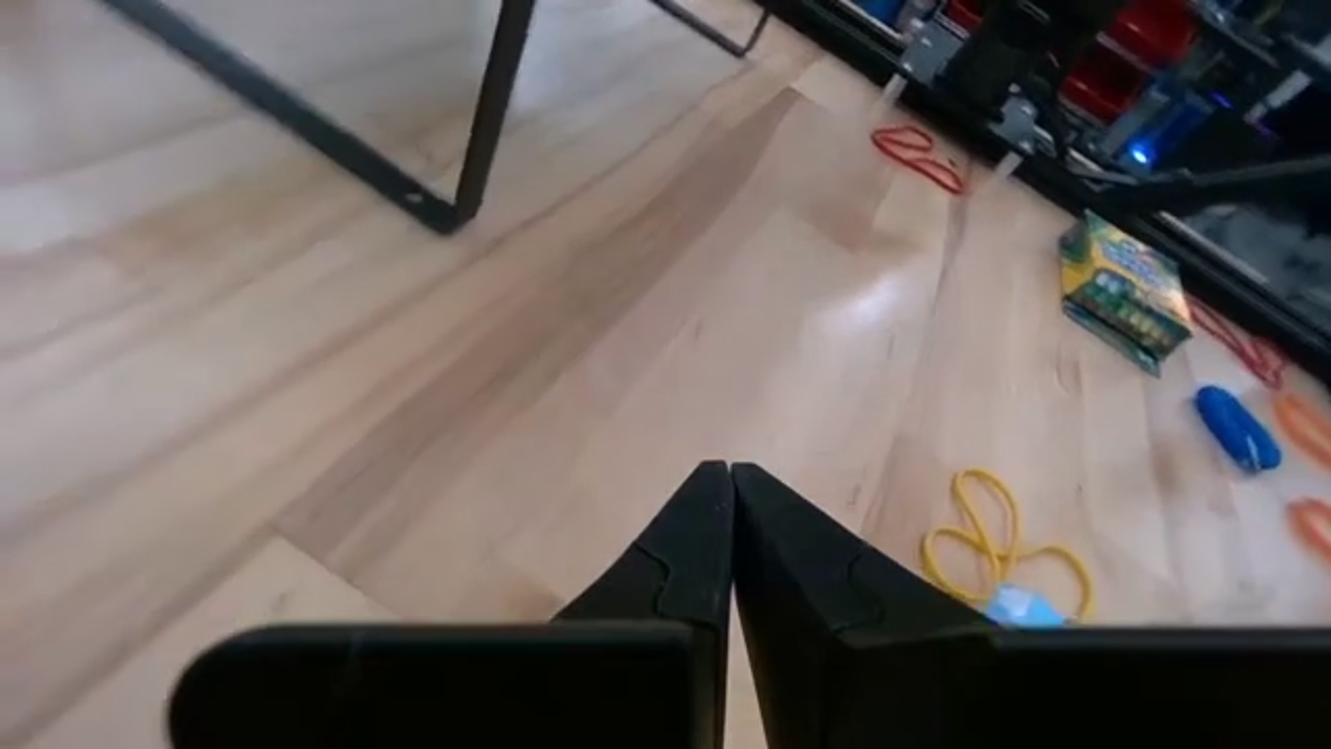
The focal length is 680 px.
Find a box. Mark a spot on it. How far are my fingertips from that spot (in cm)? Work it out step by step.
Where the fingertips would meet: pixel (733, 498), depth ~ 11.0 cm
Box: pixel (1126, 302), depth ~ 40.1 cm
Ahead = object depth - fingertip depth = 40.1 - 11.0 = 29.1 cm
Right of the fingertips ~ 26.3 cm
Down from the fingertips ~ -6.6 cm
Total distance = sqrt(ahead**2 + right**2 + down**2) = sqrt(29.1**2 + 26.3**2 + (-6.6)**2) = 39.8 cm
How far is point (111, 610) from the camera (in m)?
0.127
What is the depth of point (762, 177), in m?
0.350
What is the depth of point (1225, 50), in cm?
306.1
